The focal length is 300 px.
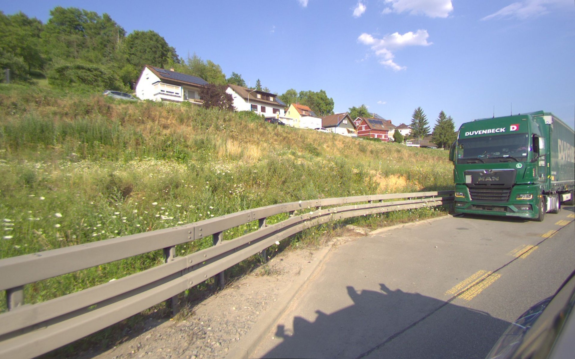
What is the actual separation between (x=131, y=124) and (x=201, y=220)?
1713 centimetres

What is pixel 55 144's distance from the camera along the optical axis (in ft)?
50.5

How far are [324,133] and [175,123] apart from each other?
2916cm

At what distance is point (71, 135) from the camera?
1623cm

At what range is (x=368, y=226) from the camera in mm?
8581

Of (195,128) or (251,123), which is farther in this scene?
(251,123)

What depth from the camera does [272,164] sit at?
12.0 m

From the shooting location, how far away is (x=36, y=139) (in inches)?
590

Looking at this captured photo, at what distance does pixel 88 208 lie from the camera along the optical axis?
5.45m

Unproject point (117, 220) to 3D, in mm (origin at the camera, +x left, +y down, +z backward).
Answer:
(3229, 823, -5779)

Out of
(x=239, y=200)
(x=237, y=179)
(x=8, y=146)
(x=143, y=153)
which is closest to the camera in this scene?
(x=239, y=200)

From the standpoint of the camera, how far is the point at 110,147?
56.9 ft

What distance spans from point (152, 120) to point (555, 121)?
78.6 ft

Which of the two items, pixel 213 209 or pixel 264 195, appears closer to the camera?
pixel 213 209

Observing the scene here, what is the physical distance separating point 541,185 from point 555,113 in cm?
350

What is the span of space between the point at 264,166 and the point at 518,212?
8981 millimetres

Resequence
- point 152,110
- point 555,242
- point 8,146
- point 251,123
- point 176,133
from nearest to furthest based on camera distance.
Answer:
point 555,242 < point 8,146 < point 176,133 < point 152,110 < point 251,123

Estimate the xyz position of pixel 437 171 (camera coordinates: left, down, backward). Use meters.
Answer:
(-11.63, -0.35, -22.50)

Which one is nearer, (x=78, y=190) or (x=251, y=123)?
(x=78, y=190)

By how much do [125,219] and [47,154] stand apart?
9.35 metres

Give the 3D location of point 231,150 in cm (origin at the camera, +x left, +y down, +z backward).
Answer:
(404, -189, -2326)

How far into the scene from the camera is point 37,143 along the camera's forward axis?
14965 mm

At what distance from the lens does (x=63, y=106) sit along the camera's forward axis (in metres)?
18.5
